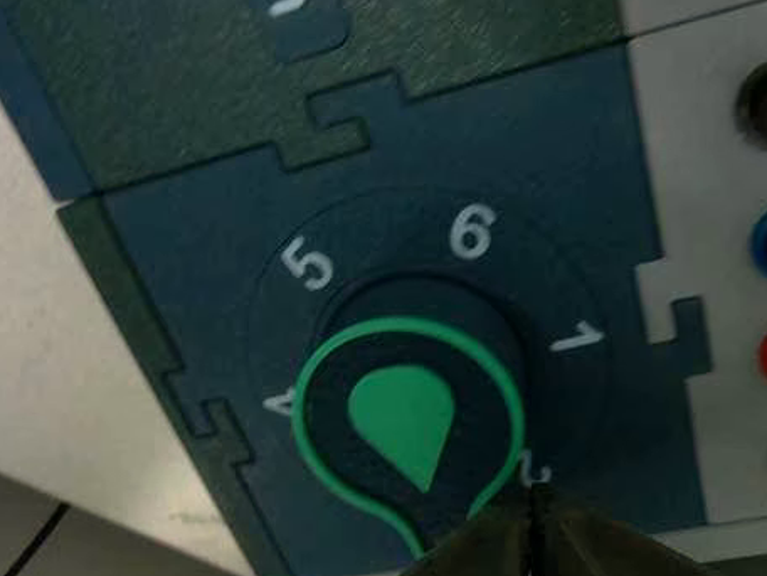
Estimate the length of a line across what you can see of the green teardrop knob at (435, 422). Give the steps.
Physical size: about 4.1 cm
Edges: (325, 342), (510, 476)
Size in the image = sqrt((510 - 325)^2 + (476 - 342)^2) = 228 px
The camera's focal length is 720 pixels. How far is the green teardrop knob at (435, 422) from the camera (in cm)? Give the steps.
Depth = focal length * physical size / size in the image = 720 * 4.1 / 228 = 12.9 cm
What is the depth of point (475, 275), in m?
0.134
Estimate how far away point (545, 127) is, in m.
0.120
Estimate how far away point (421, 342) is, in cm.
12.0
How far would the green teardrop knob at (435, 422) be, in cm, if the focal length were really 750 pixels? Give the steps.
Depth = focal length * physical size / size in the image = 750 * 4.1 / 228 = 13.5 cm
